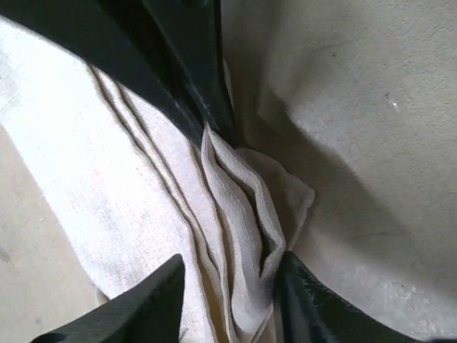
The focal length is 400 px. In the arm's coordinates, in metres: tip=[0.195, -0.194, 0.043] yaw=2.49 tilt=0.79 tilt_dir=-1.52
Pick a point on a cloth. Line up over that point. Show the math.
Cloth: at (152, 197)
Where the gripper would land: (237, 262)
Offset right in the image ≈ -0.063 m
Offset up in the image ≈ 0.012 m
Image right, in the arm's axes = (cos(yaw), sin(yaw)) = (cos(2.49), sin(2.49)) = (-0.795, 0.606)
Image up, in the arm's axes = (-sin(yaw), cos(yaw)) = (-0.606, -0.795)
Move = offset right × image right + offset up × image up = -0.063 × (-0.795, 0.606) + 0.012 × (-0.606, -0.795) = (0.043, -0.048) m
Goal = tip + move = (0.195, -0.194) + (0.043, -0.048) = (0.238, -0.242) m
Length of the move = √(0.043² + (-0.048)²) = 0.064 m
Lined up to begin with (within 0.02 m)? 0.064 ≥ 0.02, so no
